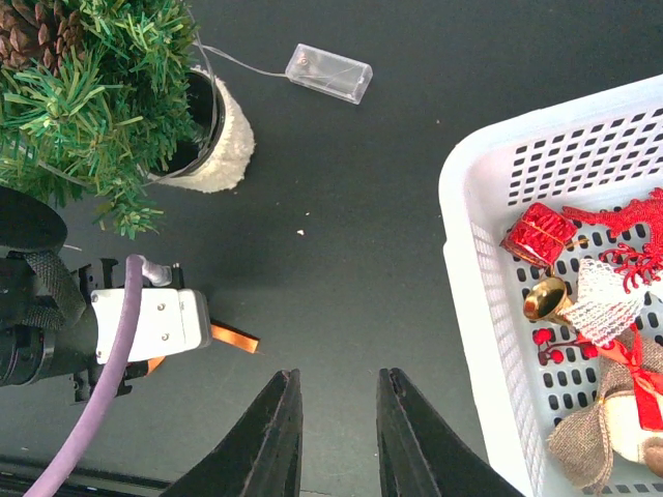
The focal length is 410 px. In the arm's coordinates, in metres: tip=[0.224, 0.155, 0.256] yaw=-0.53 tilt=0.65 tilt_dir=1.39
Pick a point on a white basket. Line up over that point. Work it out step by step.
White basket: at (452, 222)
Going straight down, the gripper lands at: (414, 335)
Gap right in the image ≈ 0.031 m
Gap up in the image ≈ 0.069 m
Image right, in the arm's axes = (cos(yaw), sin(yaw)) = (cos(-0.53), sin(-0.53)) = (0.863, -0.506)
Image up, in the arm's axes = (-sin(yaw), cos(yaw)) = (0.506, 0.863)
Move = gap right · image right + gap up · image up = 0.031 · (0.863, -0.506) + 0.069 · (0.506, 0.863) = (0.062, 0.044) m
New position = tip + move = (0.224, 0.155) + (0.062, 0.044) = (0.286, 0.199) m
Distance to move = √(0.062² + 0.044²) = 0.076 m
Lined up before moving (within 0.02 m)? 0.076 ≥ 0.02, so no
